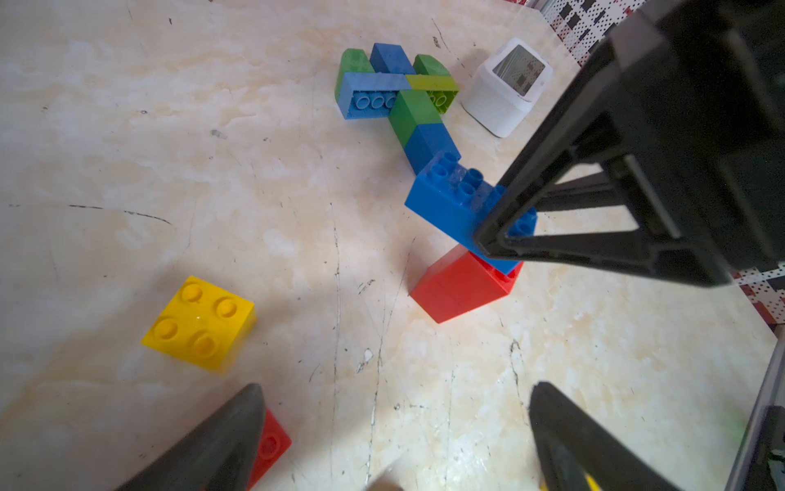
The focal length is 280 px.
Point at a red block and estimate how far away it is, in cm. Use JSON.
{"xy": [462, 283], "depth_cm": 16.8}
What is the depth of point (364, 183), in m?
0.240
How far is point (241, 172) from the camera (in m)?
0.201
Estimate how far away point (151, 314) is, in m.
0.150
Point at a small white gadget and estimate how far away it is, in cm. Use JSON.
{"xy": [513, 75], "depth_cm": 32.4}
